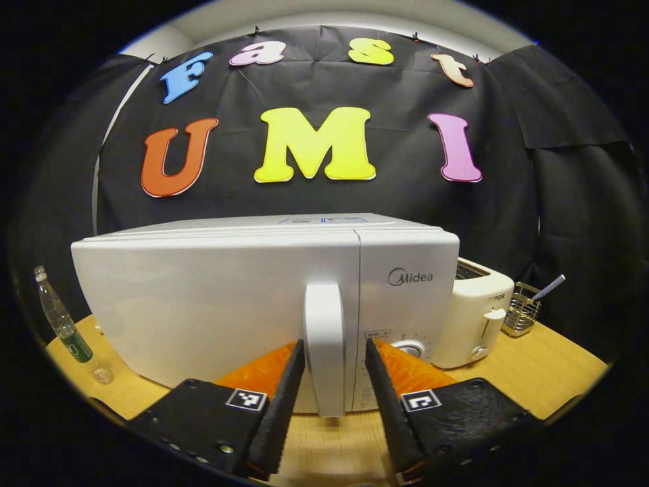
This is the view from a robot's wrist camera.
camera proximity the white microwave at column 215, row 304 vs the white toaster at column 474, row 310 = The white microwave
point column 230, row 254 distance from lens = 0.124 meters
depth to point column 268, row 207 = 0.589 meters
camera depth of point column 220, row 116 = 0.534 meters
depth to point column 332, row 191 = 0.596 meters
